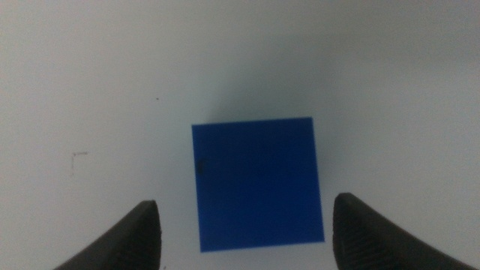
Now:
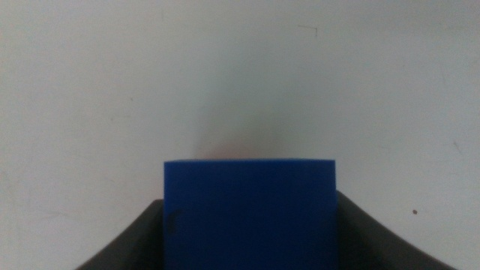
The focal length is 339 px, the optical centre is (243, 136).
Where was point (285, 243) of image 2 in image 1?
moved
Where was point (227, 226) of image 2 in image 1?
moved
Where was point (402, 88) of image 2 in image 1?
out of view
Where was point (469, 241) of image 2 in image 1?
out of view
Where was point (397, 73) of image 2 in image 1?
out of view
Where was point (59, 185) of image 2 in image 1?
out of view
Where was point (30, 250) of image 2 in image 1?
out of view
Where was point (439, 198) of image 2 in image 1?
out of view
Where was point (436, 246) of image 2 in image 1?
out of view
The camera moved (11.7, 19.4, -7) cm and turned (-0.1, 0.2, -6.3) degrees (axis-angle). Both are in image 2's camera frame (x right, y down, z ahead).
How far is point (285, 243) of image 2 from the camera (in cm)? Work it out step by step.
Same point in image 1: it moved, so can't triangulate
Estimated depth ≈ 11.1 cm
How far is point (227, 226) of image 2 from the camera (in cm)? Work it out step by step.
Same point in image 1: it moved, so can't triangulate
Estimated depth ≈ 11.0 cm
